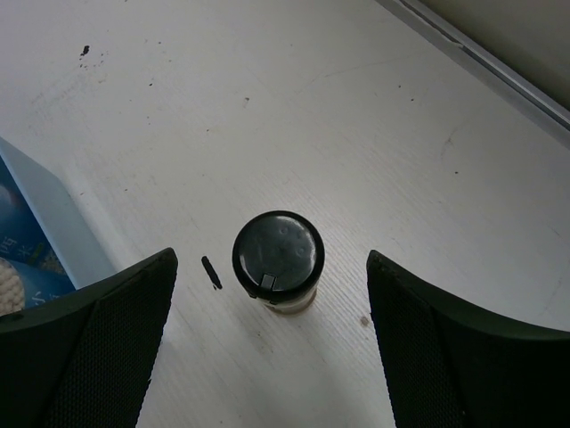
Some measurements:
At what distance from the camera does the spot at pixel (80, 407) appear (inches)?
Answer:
Its depth is about 3.2 in.
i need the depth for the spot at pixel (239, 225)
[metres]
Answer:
Its depth is about 0.268 m.
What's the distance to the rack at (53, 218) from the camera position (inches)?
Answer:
Roughly 8.5 in from the viewpoint.
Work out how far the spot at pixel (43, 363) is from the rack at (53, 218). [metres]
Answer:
About 0.180 m, straight-line.
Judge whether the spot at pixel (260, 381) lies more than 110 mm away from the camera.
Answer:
yes
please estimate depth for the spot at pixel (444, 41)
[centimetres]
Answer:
32.3 cm from the camera.
